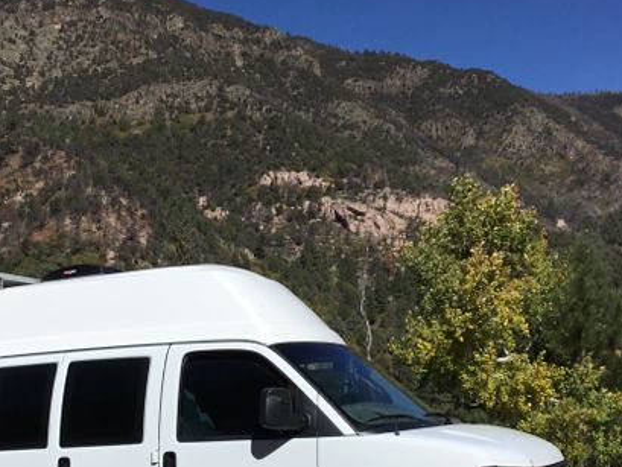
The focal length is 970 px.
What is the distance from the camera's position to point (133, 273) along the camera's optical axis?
22.6ft

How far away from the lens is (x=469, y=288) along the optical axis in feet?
56.9

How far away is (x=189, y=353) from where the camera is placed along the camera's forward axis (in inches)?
249

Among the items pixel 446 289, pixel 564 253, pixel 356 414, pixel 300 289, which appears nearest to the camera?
pixel 356 414

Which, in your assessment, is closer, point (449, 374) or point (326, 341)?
point (326, 341)

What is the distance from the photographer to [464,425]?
6692 millimetres

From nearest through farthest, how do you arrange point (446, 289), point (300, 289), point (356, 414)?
point (356, 414) < point (446, 289) < point (300, 289)

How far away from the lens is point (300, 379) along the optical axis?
20.0 feet

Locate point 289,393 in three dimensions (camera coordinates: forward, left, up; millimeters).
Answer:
(5924, 131, -983)

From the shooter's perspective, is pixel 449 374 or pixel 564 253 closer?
pixel 449 374

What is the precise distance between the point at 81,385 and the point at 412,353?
1175 centimetres

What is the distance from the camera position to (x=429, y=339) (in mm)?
17636

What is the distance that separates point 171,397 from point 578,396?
15.0 meters

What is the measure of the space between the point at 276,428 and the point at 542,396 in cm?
1328

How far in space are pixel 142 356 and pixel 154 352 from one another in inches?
3.6

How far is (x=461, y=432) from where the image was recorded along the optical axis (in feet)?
19.9

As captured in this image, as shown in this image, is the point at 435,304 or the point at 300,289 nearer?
the point at 435,304

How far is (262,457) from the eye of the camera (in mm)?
5962

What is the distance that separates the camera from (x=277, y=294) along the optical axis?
6.91 m

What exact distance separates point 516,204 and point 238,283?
13692 millimetres

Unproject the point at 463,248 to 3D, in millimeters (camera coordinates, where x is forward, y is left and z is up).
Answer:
(18841, -2890, -310)

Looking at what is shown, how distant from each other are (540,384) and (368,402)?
11.9 meters

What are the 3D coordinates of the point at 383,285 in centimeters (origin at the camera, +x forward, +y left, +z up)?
(6687, -496, -358)
